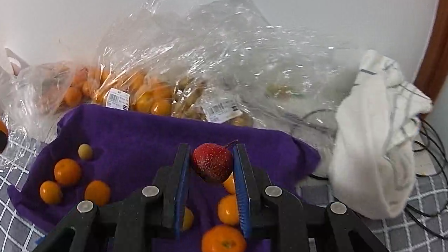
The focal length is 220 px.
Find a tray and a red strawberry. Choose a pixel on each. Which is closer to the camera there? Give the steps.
Tray: pixel (138, 134), depth ≈ 30.3 cm
Red strawberry: pixel (212, 163), depth ≈ 10.7 cm
Compare the depths: 10.7 < 30.3
Answer: red strawberry
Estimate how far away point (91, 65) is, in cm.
45.0
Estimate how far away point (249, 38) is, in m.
0.31
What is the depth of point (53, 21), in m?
0.39
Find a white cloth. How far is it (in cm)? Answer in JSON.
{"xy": [379, 137], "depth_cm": 18.8}
